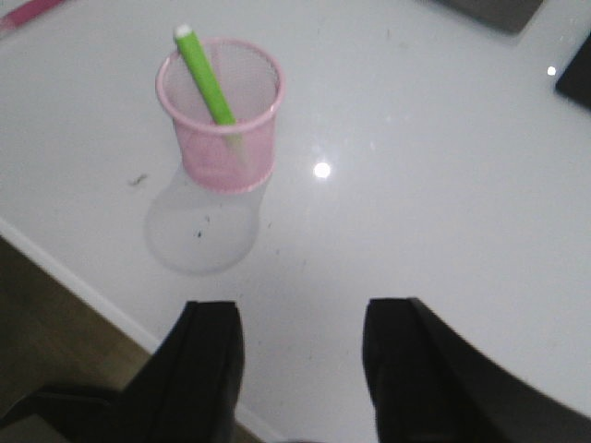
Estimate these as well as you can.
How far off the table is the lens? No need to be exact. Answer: 34 cm.
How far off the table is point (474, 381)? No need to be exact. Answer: 26 cm.
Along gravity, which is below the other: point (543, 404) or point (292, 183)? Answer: Point (292, 183).
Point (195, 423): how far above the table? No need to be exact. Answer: 26 cm.
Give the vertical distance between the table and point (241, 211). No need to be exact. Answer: 0 cm.
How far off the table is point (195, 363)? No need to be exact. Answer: 25 cm.
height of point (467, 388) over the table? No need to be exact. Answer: 27 cm.
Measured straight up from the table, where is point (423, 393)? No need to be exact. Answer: 26 cm.
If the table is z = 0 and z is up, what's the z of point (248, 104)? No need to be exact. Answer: 6 cm.
